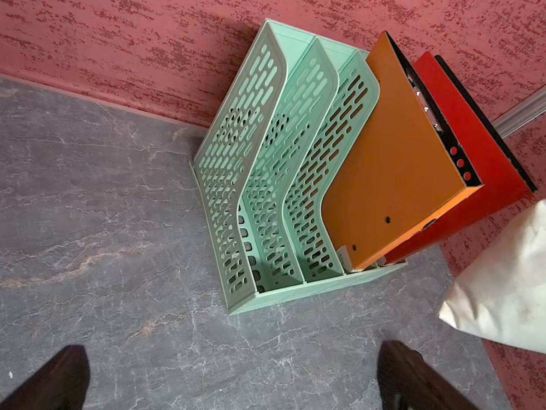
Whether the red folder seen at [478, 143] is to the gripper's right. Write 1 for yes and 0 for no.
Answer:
1
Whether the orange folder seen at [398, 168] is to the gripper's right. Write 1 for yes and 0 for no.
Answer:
1
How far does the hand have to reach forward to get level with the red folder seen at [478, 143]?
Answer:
30.7 cm
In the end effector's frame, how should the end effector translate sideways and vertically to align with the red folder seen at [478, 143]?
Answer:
31.5 cm right, 4.3 cm down
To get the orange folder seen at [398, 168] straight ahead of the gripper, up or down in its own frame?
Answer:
down
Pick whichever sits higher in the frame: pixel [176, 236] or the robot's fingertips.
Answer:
pixel [176, 236]
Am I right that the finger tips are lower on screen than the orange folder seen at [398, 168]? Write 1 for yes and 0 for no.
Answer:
1
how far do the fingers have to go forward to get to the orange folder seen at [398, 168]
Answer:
27.8 cm
